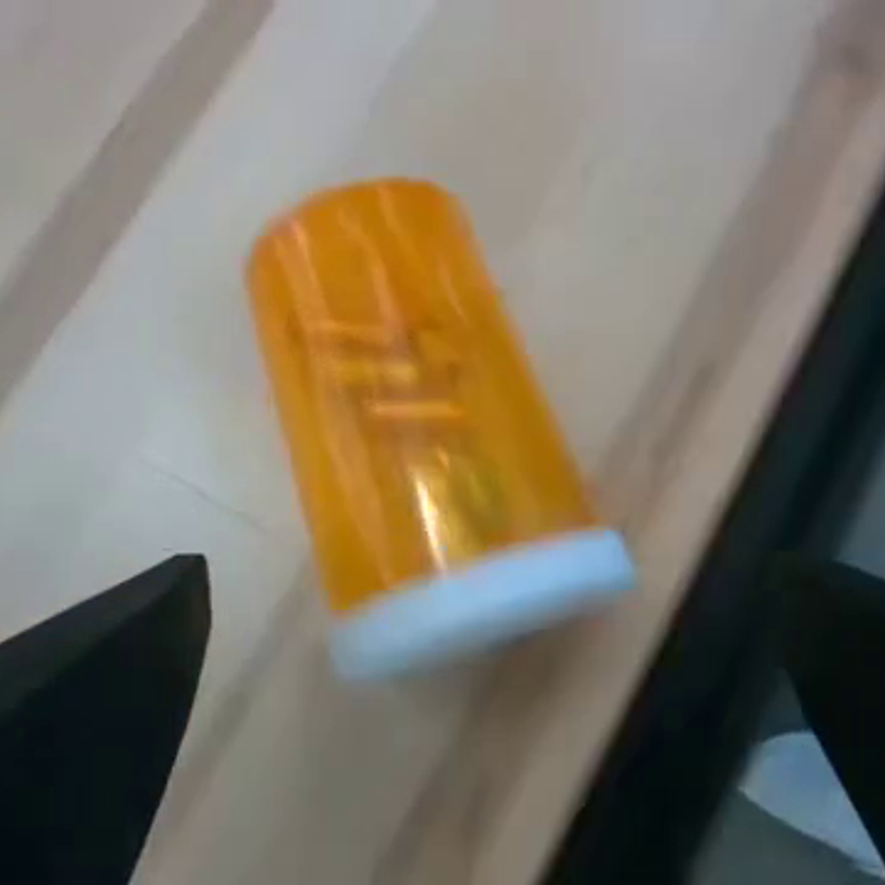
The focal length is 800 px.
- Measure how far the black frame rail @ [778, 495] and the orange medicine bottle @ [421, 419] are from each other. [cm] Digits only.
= 7.7
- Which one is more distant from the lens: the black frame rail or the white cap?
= black frame rail
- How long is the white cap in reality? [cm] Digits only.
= 4.1
